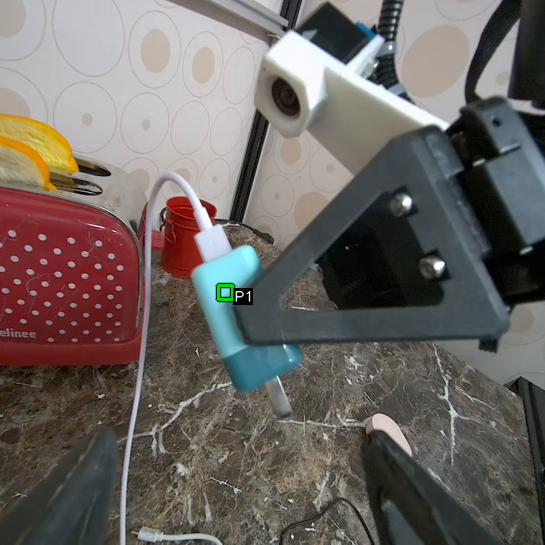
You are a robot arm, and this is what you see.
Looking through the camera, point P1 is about 4 inches away.
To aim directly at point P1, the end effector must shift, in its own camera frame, up.
